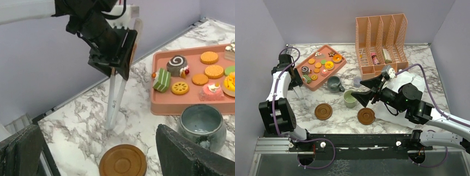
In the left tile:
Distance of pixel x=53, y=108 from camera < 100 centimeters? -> yep
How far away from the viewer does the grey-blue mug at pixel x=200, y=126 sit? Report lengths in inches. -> around 19.4 inches
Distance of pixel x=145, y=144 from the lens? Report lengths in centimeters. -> around 56.5 centimeters
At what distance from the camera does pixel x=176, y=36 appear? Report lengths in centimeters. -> around 87.6 centimeters
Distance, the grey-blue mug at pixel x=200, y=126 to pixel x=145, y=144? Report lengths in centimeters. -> around 14.0 centimeters
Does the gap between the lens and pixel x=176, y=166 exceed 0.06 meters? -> yep
